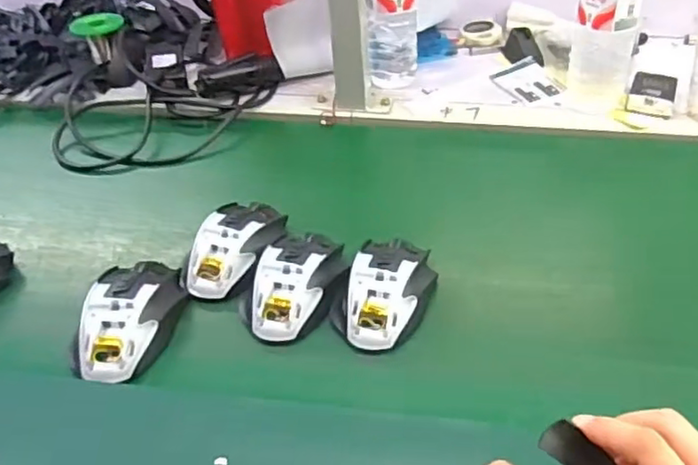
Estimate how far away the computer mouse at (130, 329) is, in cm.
51.2
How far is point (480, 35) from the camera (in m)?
0.947
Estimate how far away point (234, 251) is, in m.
0.555
